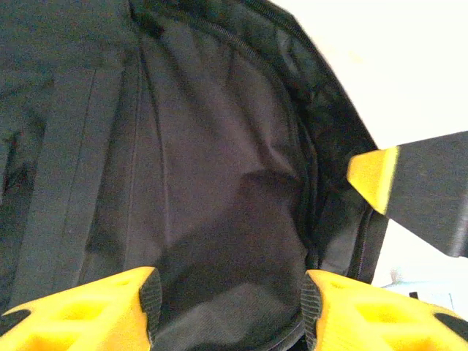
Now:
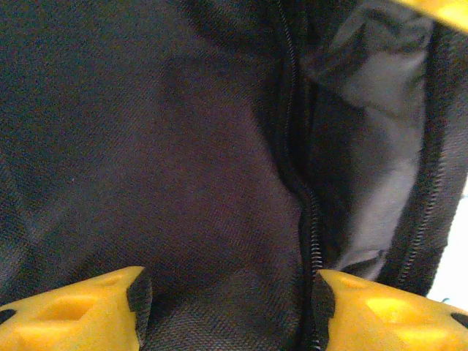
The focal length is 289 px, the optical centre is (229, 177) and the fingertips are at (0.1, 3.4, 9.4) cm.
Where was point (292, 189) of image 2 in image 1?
[303, 241]
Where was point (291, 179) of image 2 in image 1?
[303, 236]
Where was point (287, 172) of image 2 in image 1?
[302, 233]
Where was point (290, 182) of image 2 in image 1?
[303, 238]
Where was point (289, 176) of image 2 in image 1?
[302, 235]
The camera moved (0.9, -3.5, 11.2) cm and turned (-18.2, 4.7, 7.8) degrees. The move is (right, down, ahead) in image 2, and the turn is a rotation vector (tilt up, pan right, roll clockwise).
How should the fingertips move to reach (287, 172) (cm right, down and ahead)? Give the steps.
In image 1: (302, 233)
Lens distortion: small
With the camera's turn undone = (302, 233) rotated by (18.2, -4.7, -7.8) degrees = (277, 132)
Shift in y = 132 − 172 = -40 px
Pixels from centre = 132 − 177 = -45 px
Depth = (focal length × move down − pixels from centre × move ahead) ÷ shift = (289 × (-3.5) − (-45) × 11.2) ÷ (-40) = (-1011.5 − (-504)) ÷ (-40) = -507.5 ÷ (-40) = 12.7 cm
Right of the camera = (x − centre x) × depth ÷ focal length = (287 − 229) × 12.7 ÷ 289 = 2.5 cm
Down from the camera = (y − centre y) × depth ÷ focal length = (172 − 177) × 12.7 ÷ 289 = -0.2 cm
From the fingertips = (right, down, depth) − fingertips = (2.5, -0.2, 12.7) − (0.1, 3.4, 9.4) = (2.4, -3.6, 3.3) cm
Between the fingers? no
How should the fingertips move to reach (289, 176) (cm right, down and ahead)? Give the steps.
In image 1: (302, 235)
Lens distortion: small
With the camera's turn undone = (302, 235) rotated by (18.2, -4.7, -7.8) degrees = (277, 134)
Shift in y = 134 − 176 = -42 px
Pixels from centre = 134 − 177 = -43 px
Depth = (focal length × move down − pixels from centre × move ahead) ÷ shift = (289 × (-3.5) − (-43) × 11.2) ÷ (-42) = (-1011.5 − (-481.6)) ÷ (-42) = -529.9 ÷ (-42) = 12.6 cm
Right of the camera = (x − centre x) × depth ÷ focal length = (289 − 229) × 12.6 ÷ 289 = 2.6 cm
Down from the camera = (y − centre y) × depth ÷ focal length = (176 − 177) × 12.6 ÷ 289 = 0.0 cm
From the fingertips = (right, down, depth) − fingertips = (2.6, 0.0, 12.6) − (0.1, 3.4, 9.4) = (2.5, -3.4, 3.2) cm
Between the fingers? no
